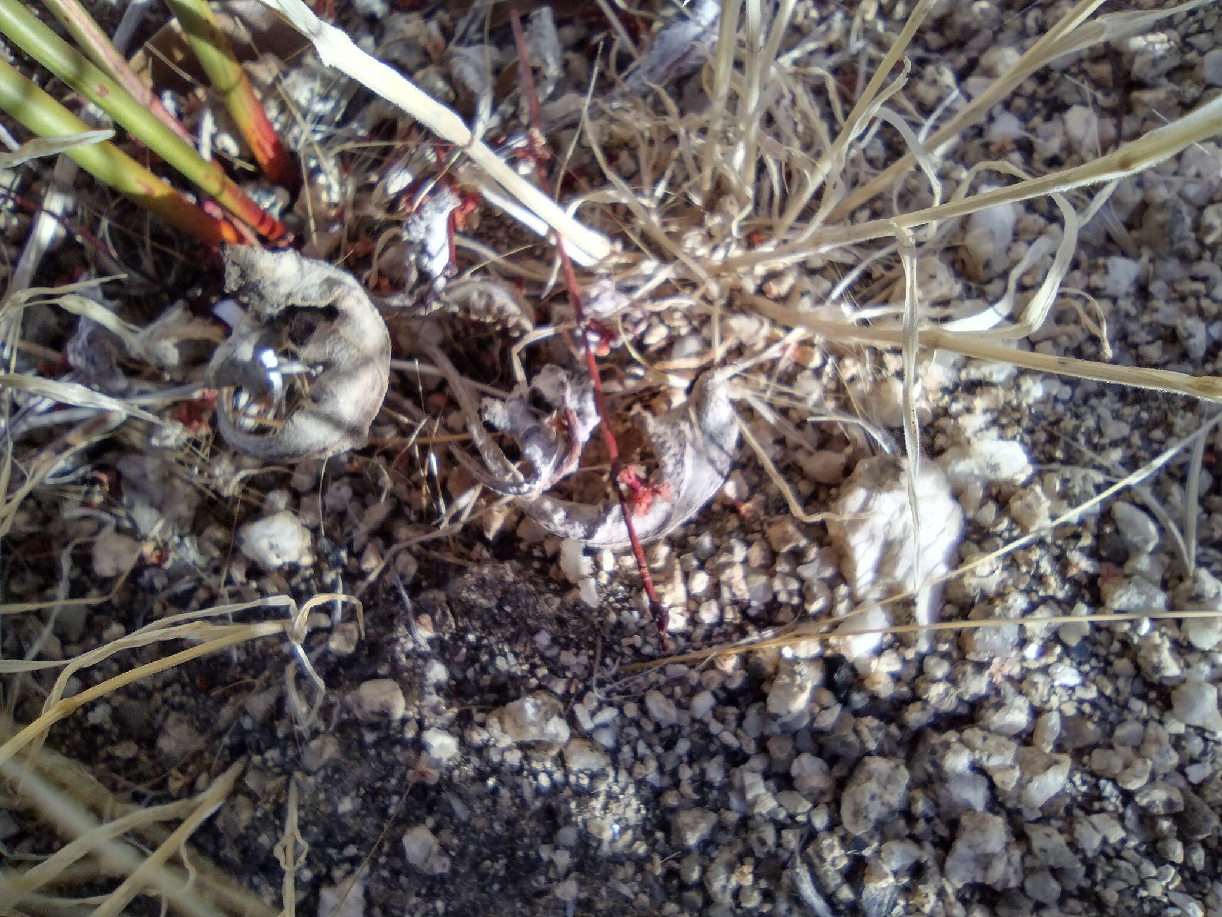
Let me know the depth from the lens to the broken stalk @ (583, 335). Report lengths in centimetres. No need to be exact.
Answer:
The depth is 10 centimetres.
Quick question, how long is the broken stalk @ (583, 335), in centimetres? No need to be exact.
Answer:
7 centimetres end to end.
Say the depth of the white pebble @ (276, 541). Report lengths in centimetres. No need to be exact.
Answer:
The depth is 11 centimetres.
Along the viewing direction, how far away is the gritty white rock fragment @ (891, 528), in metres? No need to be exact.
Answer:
0.10 metres.
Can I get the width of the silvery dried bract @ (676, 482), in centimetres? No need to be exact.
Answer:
1 centimetre or so.
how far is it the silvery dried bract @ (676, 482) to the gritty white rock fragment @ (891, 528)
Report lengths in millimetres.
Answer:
Roughly 22 millimetres.
